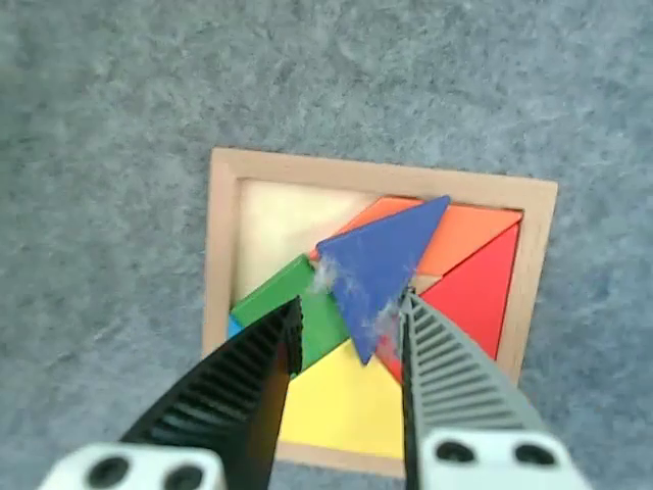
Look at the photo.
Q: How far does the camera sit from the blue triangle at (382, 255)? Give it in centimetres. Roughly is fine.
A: I'd say 16 centimetres.
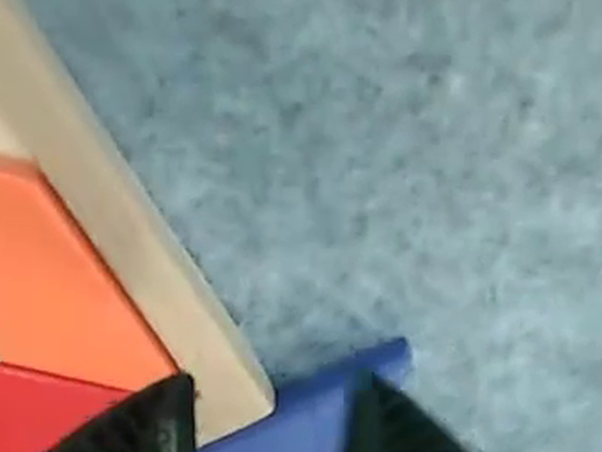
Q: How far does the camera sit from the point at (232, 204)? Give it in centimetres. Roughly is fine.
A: I'd say 14 centimetres.
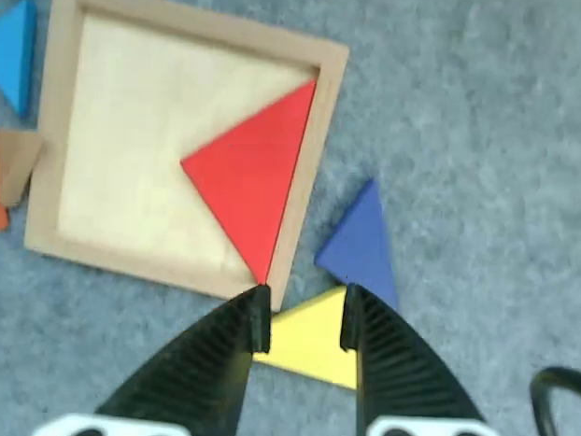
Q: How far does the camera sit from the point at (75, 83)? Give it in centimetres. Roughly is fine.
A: I'd say 19 centimetres.
